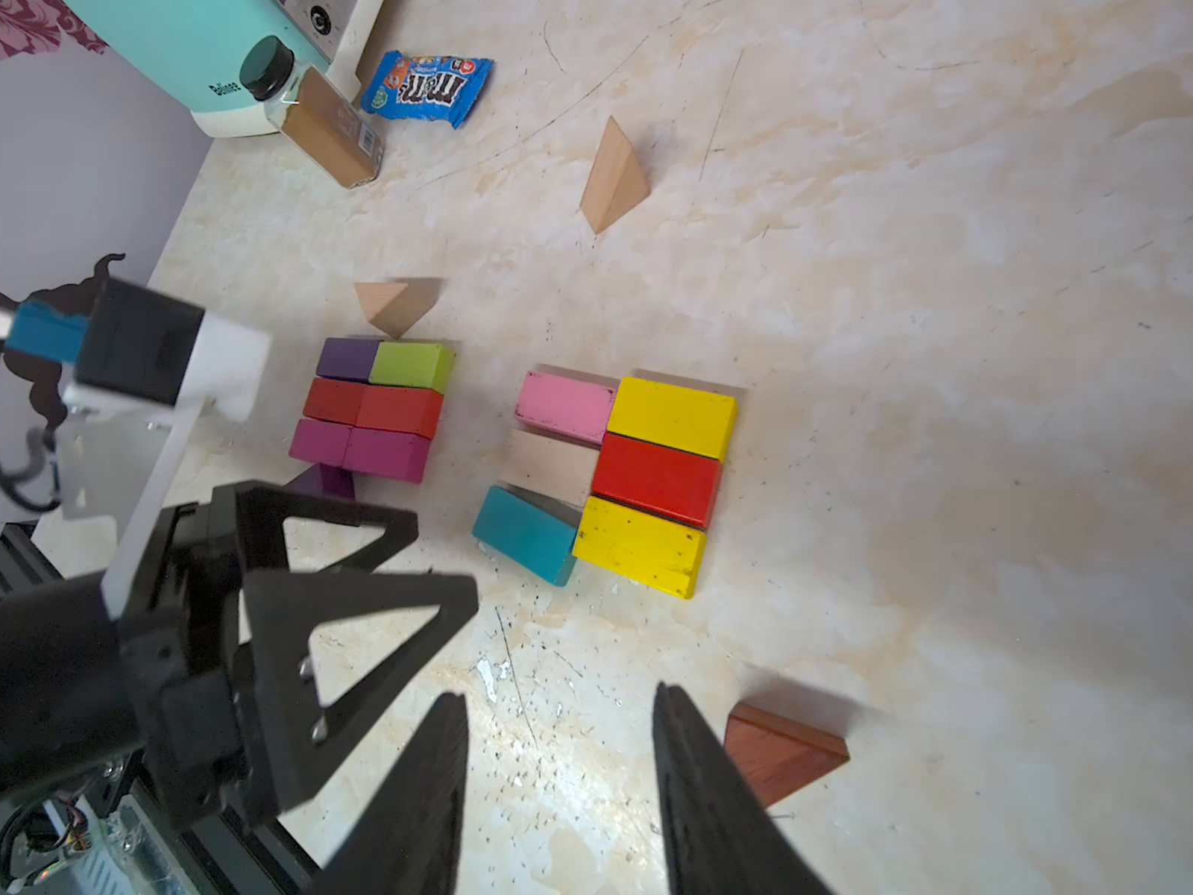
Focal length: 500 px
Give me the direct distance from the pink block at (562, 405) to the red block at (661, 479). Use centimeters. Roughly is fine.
7 cm
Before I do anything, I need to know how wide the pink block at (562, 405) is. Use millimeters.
30 mm
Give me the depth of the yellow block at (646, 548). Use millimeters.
246 mm
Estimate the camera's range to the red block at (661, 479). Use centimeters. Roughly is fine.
25 cm
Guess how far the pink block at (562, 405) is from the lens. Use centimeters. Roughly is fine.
29 cm
